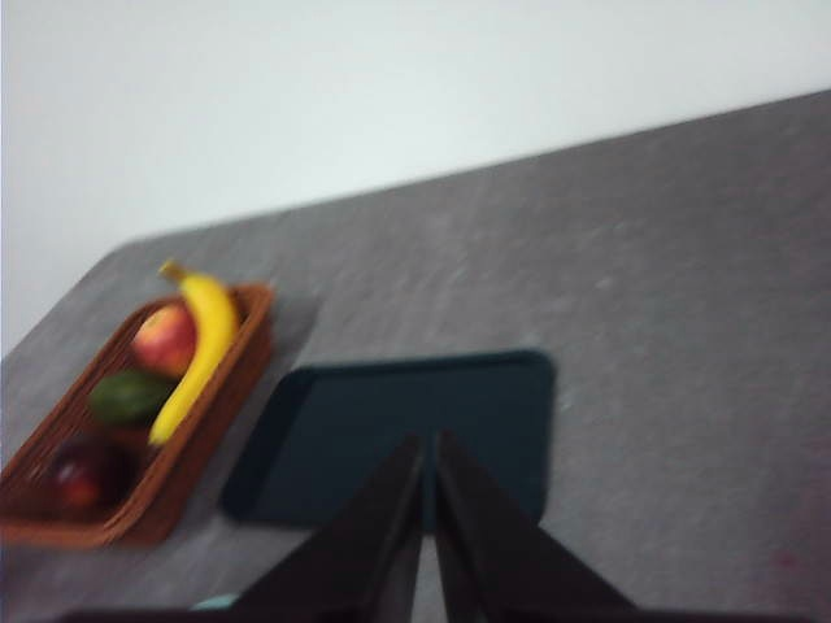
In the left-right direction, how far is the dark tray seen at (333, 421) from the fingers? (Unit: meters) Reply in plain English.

Estimate: 0.081 m left.

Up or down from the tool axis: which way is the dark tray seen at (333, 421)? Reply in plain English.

Go down.

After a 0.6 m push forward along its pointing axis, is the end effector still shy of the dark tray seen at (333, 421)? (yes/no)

No

